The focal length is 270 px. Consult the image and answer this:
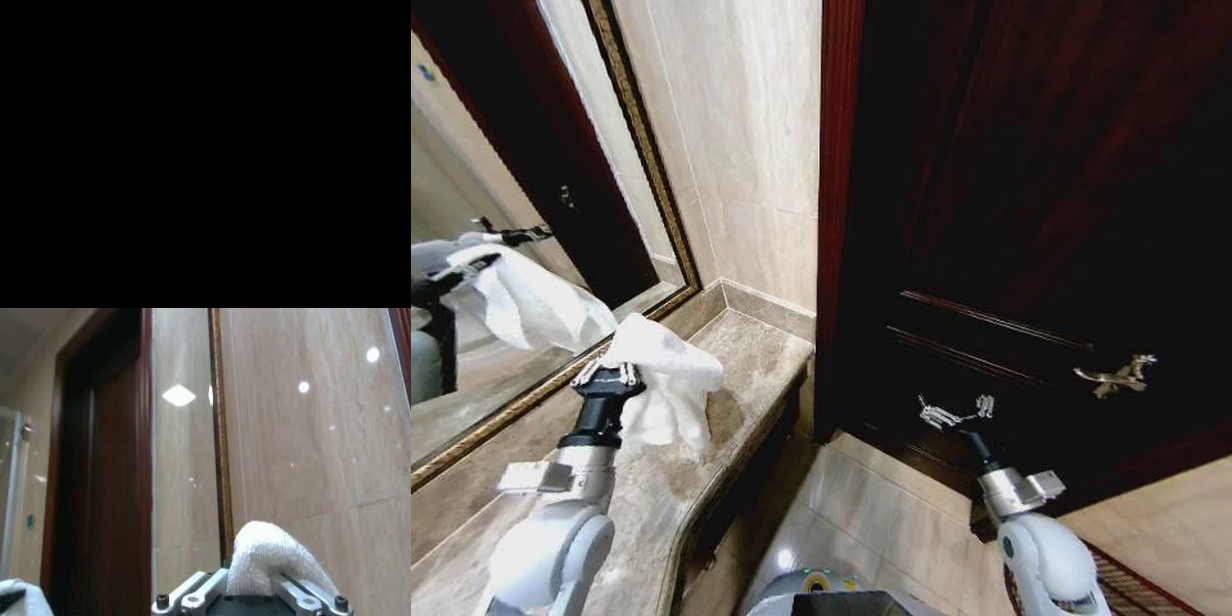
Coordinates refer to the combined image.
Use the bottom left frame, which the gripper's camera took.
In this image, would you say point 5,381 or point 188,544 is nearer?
point 188,544

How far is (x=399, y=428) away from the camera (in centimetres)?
50.1

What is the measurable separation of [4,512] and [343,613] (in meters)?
1.959

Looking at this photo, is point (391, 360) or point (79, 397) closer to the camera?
point (391, 360)

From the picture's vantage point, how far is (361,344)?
0.579m

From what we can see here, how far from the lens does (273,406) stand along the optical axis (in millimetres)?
697

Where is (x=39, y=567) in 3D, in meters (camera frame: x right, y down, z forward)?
(-0.795, 0.383, 1.334)

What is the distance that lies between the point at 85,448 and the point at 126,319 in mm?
533

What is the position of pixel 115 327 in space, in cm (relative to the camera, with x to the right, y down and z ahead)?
(-42.3, -48.0, 132.7)

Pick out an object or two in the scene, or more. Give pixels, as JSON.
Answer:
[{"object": "towel", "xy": [261, 560]}]

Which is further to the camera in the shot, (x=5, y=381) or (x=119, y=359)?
(x=5, y=381)

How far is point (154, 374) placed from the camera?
40.51 inches

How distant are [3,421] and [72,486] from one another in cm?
75.0

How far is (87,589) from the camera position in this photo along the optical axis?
124.1 cm

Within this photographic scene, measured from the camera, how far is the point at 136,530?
1078mm

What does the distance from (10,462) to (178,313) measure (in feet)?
4.407

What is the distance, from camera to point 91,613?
119.0cm

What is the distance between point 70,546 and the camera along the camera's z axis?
1337 millimetres
